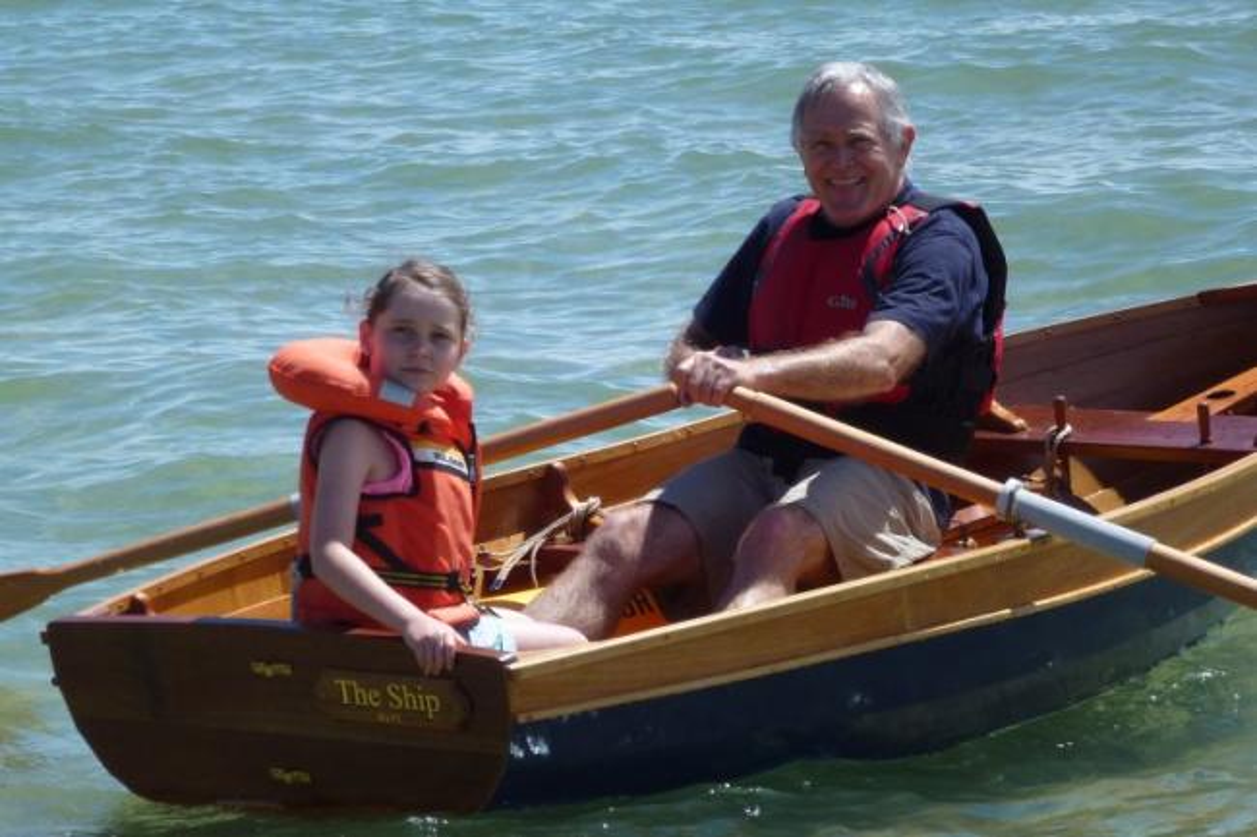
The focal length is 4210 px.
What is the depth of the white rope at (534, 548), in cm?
1063.9
